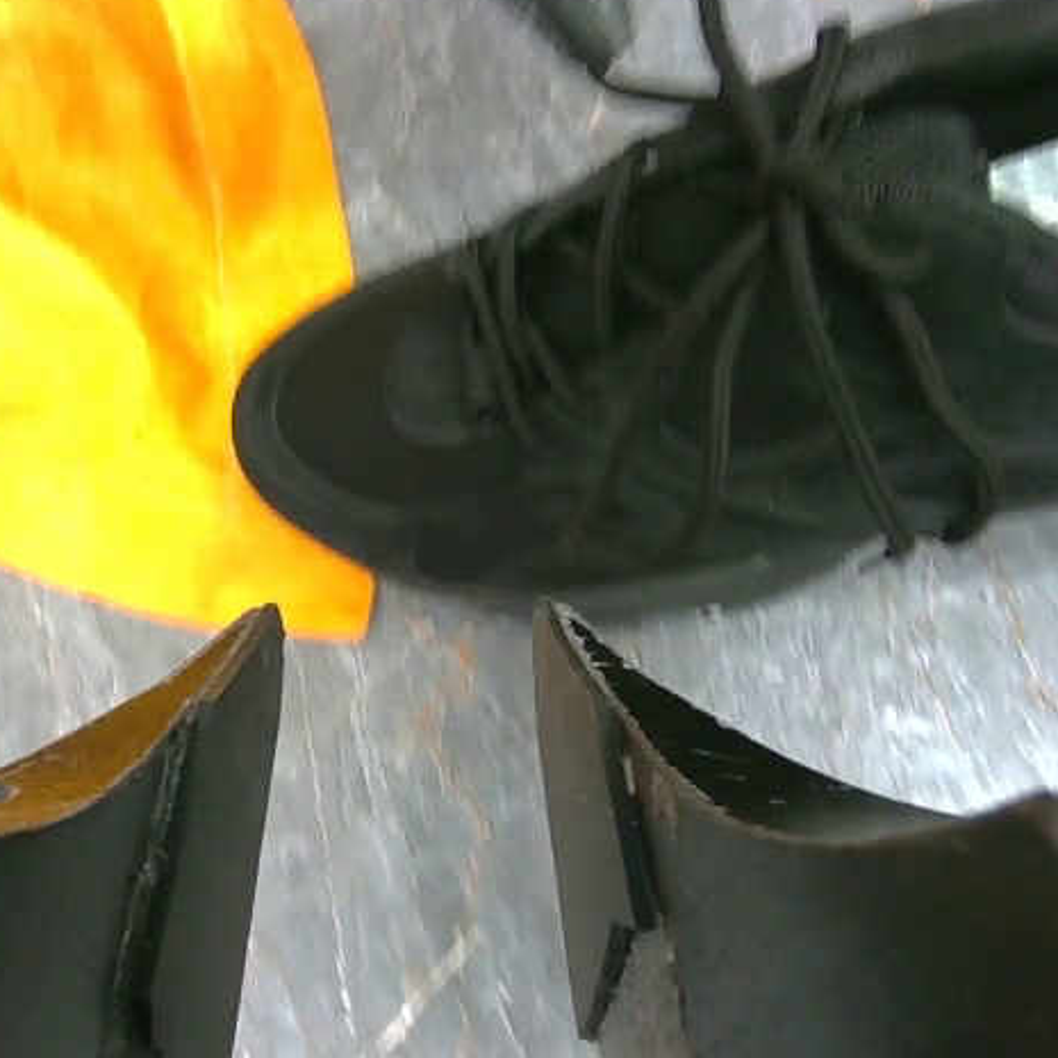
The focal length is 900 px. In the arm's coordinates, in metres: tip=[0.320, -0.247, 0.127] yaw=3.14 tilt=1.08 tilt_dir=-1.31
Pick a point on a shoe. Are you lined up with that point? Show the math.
Shoe: at (772, 351)
Going straight down, the gripper lands at: (594, 630)
Error right in the image ~ 0.057 m
Error up in the image ~ 0.046 m
Image right, in the arm's axes = (cos(yaw), sin(yaw)) = (cos(3.14), sin(3.14)) = (-1.000, 0.002)
Image up, in the arm's axes = (-sin(yaw), cos(yaw)) = (-0.002, -1.000)
Move = error right * image right + error up * image up = 0.057 * (-1.000, 0.002) + 0.046 * (-0.002, -1.000) = (-0.057, -0.046) m
New position = tip + move = (0.320, -0.247) + (-0.057, -0.046) = (0.263, -0.293) m
Length of the move = sqrt((-0.057)**2 + (-0.046)**2) = 0.073 m
Lined up (within 0.02 m)? 0.073 >= 0.02, so no
